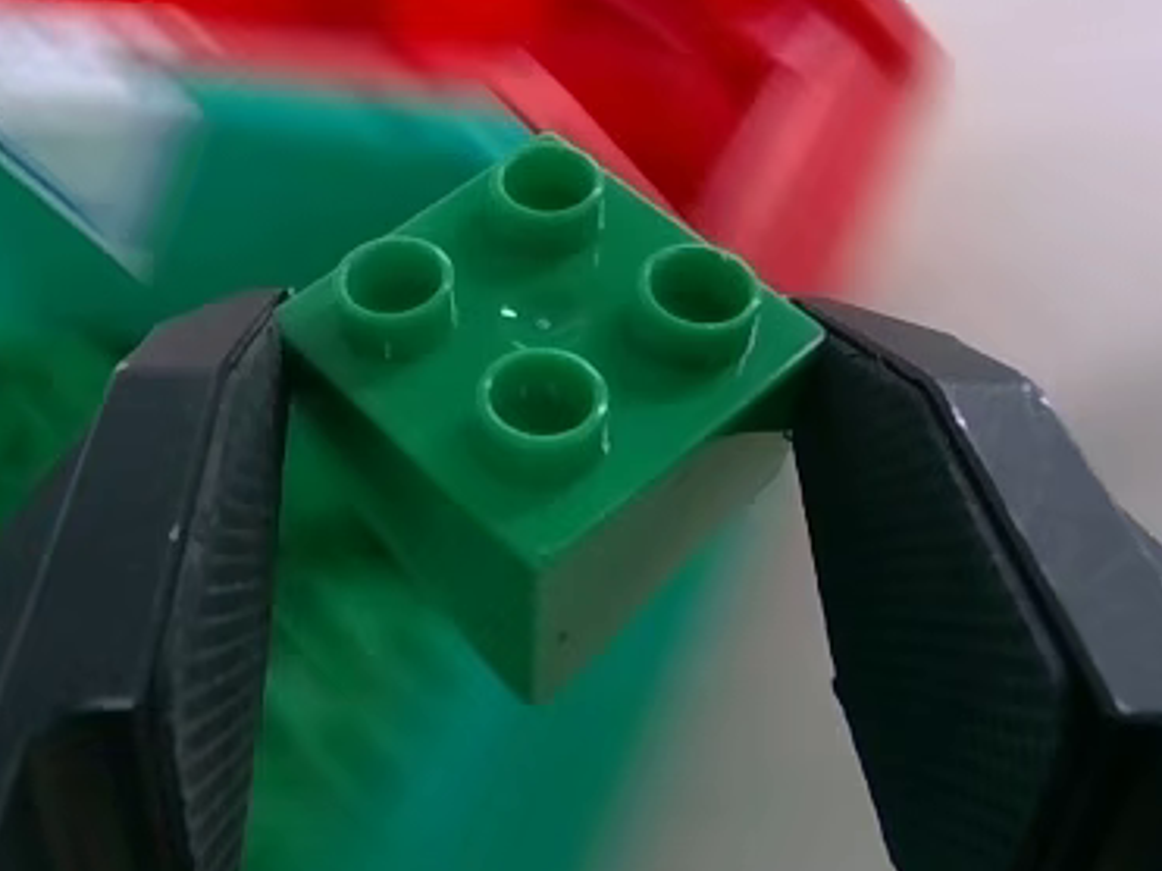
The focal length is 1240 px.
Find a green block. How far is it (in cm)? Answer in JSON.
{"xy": [549, 358], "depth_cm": 9.0}
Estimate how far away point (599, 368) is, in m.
0.094
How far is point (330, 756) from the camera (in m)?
0.154
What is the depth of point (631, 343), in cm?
9.5
